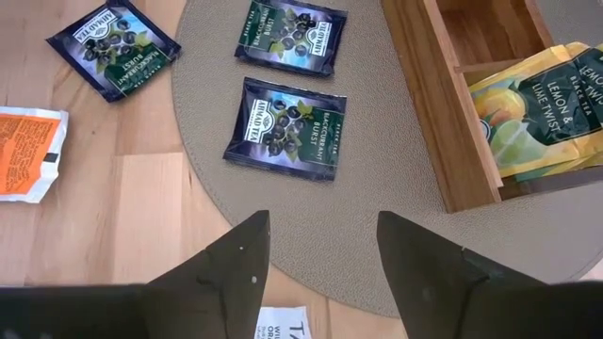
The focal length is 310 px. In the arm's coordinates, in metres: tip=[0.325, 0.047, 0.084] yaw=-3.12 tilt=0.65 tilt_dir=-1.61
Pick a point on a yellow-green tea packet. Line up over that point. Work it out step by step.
Yellow-green tea packet: at (537, 114)
Going straight down, the gripper lands at: (309, 240)
Offset right in the picture ~ 0.129 m
Offset up in the picture ~ 0.068 m
Picture right, in the arm's axes = (cos(yaw), sin(yaw)) = (cos(-3.12), sin(-3.12)) = (-1.000, -0.022)
Picture up, in the arm's axes = (-sin(yaw), cos(yaw)) = (0.022, -1.000)
Move = offset right * picture right + offset up * picture up = 0.129 * (-1.000, -0.022) + 0.068 * (0.022, -1.000) = (-0.128, -0.071) m
New position = tip + move = (0.325, 0.047) + (-0.128, -0.071) = (0.197, -0.024) m
Length of the move = sqrt((-0.128)**2 + (-0.071)**2) = 0.146 m
Lined up before the move (within 0.02 m)? 0.146 >= 0.02, so no
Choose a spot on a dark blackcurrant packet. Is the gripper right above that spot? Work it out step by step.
Dark blackcurrant packet: at (114, 46)
Going straight down, the gripper lands at: (309, 240)
Offset right in the picture ~ -0.143 m
Offset up in the picture ~ 0.136 m
Picture right, in the arm's axes = (cos(yaw), sin(yaw)) = (cos(-3.12), sin(-3.12)) = (-1.000, -0.022)
Picture up, in the arm's axes = (-sin(yaw), cos(yaw)) = (0.022, -1.000)
Move = offset right * picture right + offset up * picture up = -0.143 * (-1.000, -0.022) + 0.136 * (0.022, -1.000) = (0.146, -0.133) m
New position = tip + move = (0.325, 0.047) + (0.146, -0.133) = (0.471, -0.086) m
Length of the move = sqrt(0.146**2 + (-0.133)**2) = 0.197 m
Lined up (within 0.02 m)? 0.197 >= 0.02, so no
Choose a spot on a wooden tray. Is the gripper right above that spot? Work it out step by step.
Wooden tray: at (462, 38)
Going straight down, the gripper lands at: (309, 240)
Offset right in the picture ~ 0.123 m
Offset up in the picture ~ 0.159 m
Picture right, in the arm's axes = (cos(yaw), sin(yaw)) = (cos(-3.12), sin(-3.12)) = (-1.000, -0.022)
Picture up, in the arm's axes = (-sin(yaw), cos(yaw)) = (0.022, -1.000)
Move = offset right * picture right + offset up * picture up = 0.123 * (-1.000, -0.022) + 0.159 * (0.022, -1.000) = (-0.120, -0.162) m
New position = tip + move = (0.325, 0.047) + (-0.120, -0.162) = (0.205, -0.115) m
Length of the move = sqrt((-0.120)**2 + (-0.162)**2) = 0.202 m
Lined up (within 0.02 m)? 0.202 >= 0.02, so no
